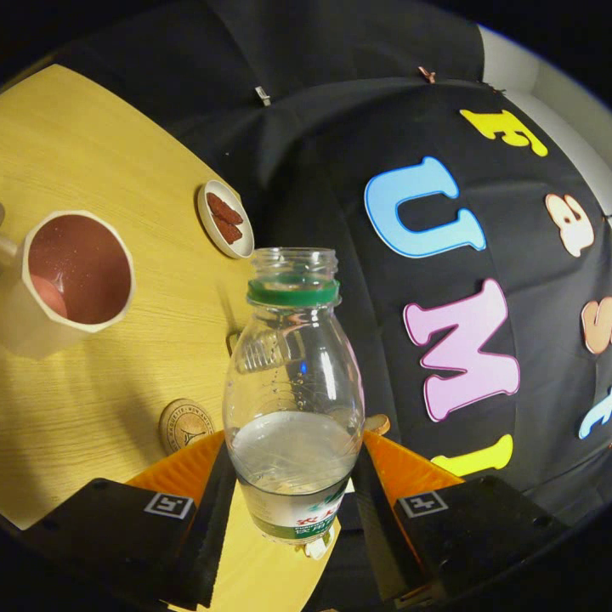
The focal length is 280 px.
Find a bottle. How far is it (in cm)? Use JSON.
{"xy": [292, 399], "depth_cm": 9.4}
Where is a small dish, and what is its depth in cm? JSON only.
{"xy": [225, 218], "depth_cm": 59.0}
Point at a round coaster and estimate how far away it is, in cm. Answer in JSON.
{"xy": [185, 424], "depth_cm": 28.9}
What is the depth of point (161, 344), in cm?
33.2
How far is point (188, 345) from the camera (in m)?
0.384
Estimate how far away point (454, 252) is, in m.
0.606
